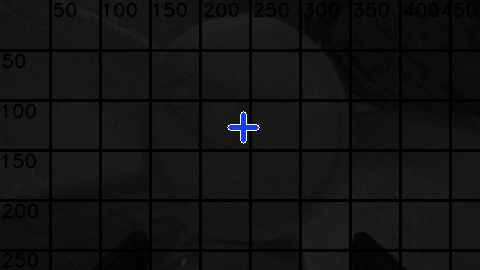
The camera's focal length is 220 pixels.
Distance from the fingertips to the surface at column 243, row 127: 5.2 centimeters.
